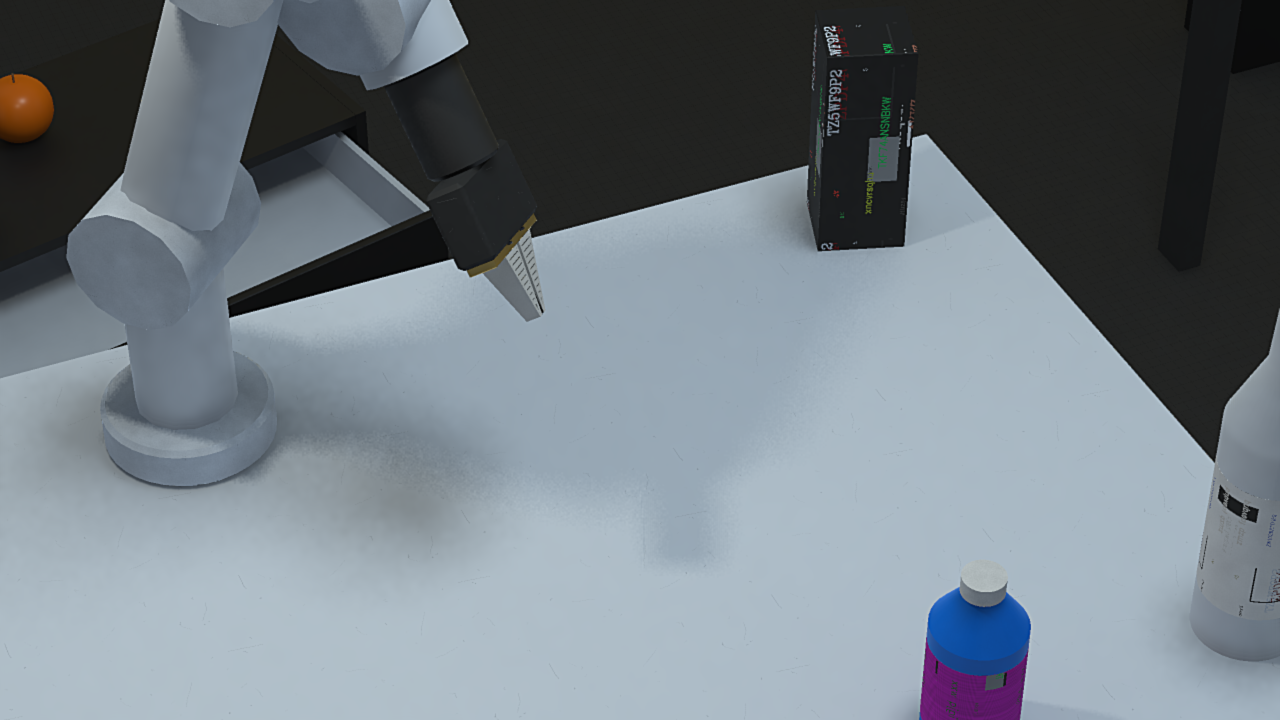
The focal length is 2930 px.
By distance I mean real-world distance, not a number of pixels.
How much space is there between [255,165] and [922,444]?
1.124 metres

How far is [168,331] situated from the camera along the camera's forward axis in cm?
208.8

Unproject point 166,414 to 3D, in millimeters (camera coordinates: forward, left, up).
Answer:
(2139, 346, -40)

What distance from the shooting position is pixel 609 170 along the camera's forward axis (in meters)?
3.861

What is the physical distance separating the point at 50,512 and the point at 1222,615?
83.9 centimetres

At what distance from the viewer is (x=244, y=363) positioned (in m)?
2.205

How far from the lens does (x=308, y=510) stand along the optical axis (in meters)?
2.132

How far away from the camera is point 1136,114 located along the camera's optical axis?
3.959 metres

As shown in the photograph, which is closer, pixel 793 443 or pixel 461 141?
pixel 461 141

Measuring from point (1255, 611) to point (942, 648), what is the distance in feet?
0.793

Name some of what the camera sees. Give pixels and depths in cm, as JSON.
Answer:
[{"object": "box", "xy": [861, 127], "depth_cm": 229.0}]

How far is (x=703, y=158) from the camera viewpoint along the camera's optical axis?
3882mm

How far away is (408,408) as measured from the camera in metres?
2.219

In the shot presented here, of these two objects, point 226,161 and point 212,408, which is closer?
point 226,161

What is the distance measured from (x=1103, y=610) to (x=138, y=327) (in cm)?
71.3

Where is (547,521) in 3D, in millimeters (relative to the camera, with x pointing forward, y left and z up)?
(2123, 67, -117)

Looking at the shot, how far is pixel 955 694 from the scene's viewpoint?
1905 millimetres
